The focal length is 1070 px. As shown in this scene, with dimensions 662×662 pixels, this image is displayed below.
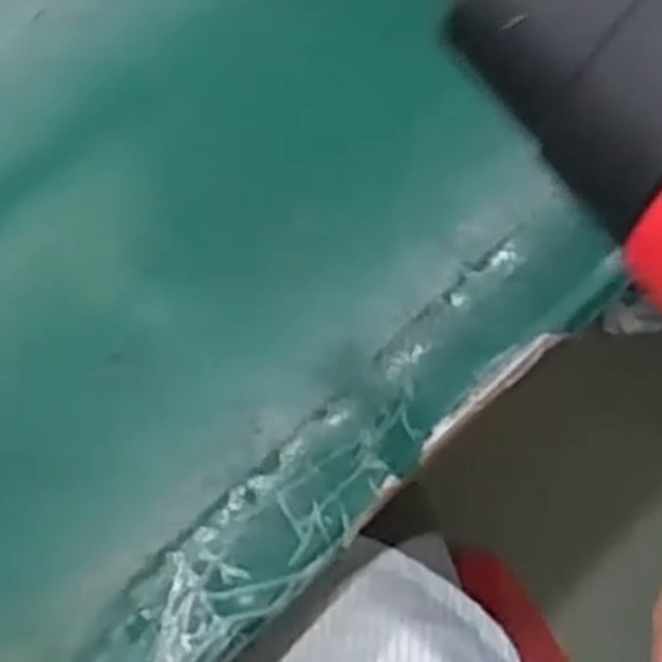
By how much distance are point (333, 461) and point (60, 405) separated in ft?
1.145

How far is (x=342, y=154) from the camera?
2.541 feet

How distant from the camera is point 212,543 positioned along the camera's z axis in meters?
0.492

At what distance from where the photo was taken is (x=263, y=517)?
495 mm

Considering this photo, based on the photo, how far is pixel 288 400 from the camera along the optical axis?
0.795 metres

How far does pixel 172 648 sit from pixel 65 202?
401mm

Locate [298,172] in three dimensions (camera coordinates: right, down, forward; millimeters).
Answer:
(-24, -117, 782)

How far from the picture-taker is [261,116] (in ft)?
2.546

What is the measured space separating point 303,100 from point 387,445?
0.350 metres

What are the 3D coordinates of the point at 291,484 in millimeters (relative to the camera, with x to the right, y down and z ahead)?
(-19, 69, 499)

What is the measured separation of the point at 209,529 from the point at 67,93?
39.9cm

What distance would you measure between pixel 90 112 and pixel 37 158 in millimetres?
51

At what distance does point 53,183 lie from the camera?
77.1 centimetres

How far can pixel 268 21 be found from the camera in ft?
2.486

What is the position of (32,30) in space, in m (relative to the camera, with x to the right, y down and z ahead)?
(-0.216, -0.217, 0.745)

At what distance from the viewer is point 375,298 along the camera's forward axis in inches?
30.83

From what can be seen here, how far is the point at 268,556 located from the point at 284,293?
1.092ft

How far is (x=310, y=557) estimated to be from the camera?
0.487 meters
